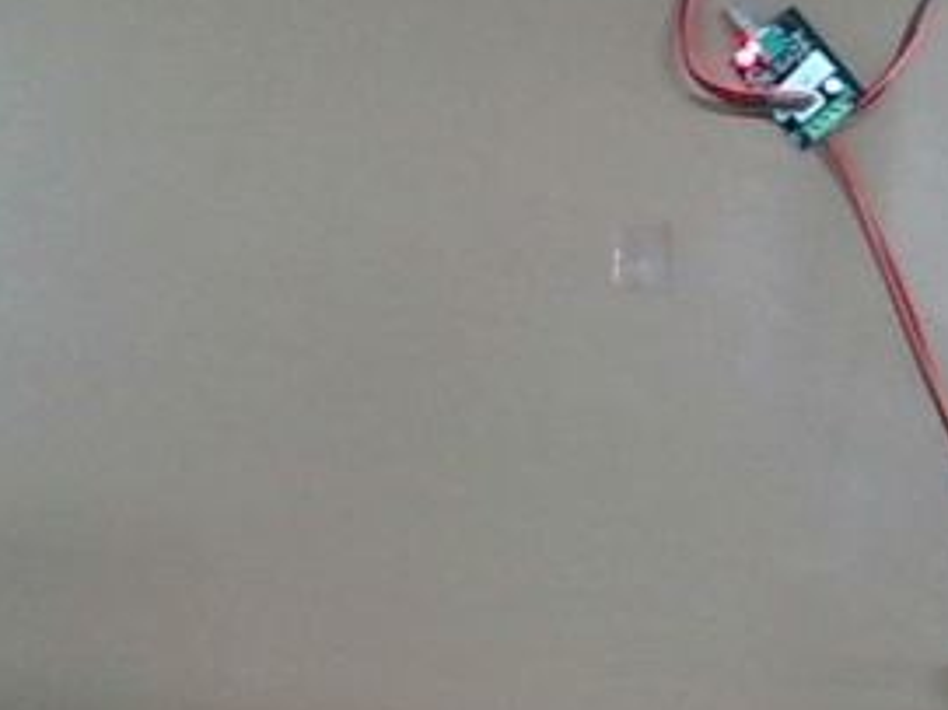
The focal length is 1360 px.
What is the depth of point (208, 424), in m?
0.57
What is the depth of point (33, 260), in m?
0.56
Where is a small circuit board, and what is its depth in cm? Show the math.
Location: (778, 54)
Opposite edges: (747, 15), (835, 124)
Span in pixels = √((835 − 747)² + (124 − 15)²) = 140 px
True span ≈ 5.8 cm
Distance from the camera = focal length × true span ÷ span in pixels = 1360 × 5.8 ÷ 140 = 56.3 cm
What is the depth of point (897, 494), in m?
0.59
